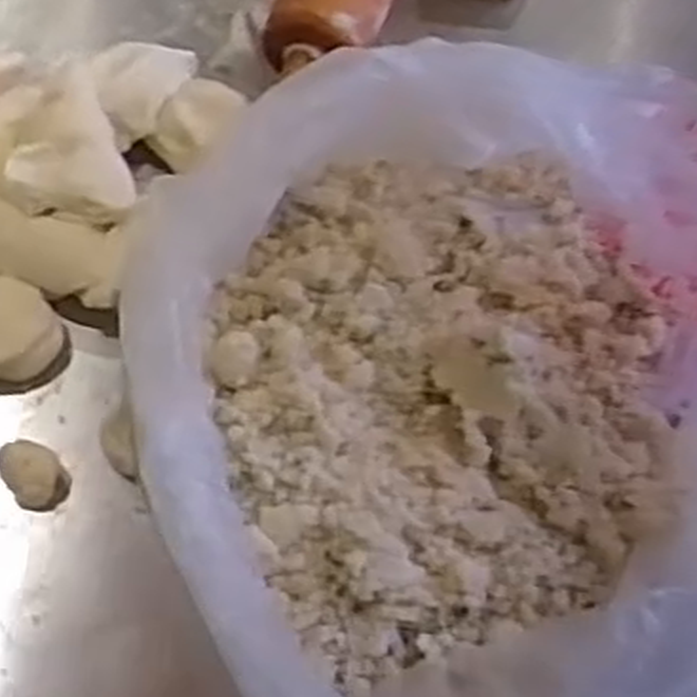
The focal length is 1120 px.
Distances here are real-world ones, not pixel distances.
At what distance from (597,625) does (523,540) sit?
4.5 centimetres

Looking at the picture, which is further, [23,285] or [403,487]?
[23,285]

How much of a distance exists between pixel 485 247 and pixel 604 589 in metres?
0.175

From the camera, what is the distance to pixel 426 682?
423 mm

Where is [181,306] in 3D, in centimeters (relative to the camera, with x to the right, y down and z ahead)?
(-6.8, -1.7, 45.9)

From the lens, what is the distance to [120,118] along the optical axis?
555 mm

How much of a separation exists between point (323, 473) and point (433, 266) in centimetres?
12.5

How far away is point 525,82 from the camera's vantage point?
1.513 ft

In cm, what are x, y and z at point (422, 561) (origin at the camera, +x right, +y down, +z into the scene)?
(3.0, 8.6, 44.7)

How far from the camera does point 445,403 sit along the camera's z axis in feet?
1.606

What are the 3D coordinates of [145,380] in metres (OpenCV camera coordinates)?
(-0.082, 0.013, 0.452)

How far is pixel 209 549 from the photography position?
1.395 feet

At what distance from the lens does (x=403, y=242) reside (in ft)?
1.764

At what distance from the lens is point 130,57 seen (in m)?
0.560

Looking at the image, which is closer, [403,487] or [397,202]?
[403,487]

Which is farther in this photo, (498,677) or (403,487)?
(403,487)

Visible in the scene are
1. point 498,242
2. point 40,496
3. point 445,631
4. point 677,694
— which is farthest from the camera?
point 498,242

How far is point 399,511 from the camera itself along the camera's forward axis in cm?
45.3

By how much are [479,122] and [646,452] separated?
0.162m

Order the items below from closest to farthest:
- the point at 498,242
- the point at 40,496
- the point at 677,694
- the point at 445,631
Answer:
the point at 677,694 → the point at 445,631 → the point at 40,496 → the point at 498,242

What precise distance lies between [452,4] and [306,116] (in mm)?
202

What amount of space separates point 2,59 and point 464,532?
31.3 centimetres

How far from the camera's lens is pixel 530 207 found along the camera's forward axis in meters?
0.566
